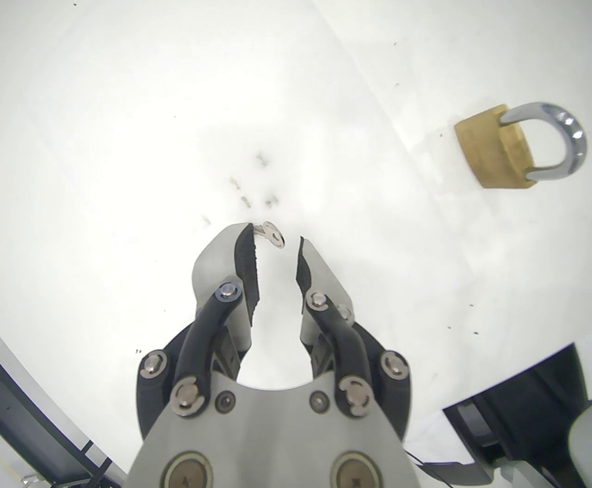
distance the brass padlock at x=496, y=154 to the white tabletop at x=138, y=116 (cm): 21.6
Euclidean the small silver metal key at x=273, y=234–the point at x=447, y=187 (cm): 11.7
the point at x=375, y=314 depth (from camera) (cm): 16.1
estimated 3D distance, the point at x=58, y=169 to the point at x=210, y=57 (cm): 14.2
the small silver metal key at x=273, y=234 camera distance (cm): 14.7
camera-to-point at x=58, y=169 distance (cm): 15.7
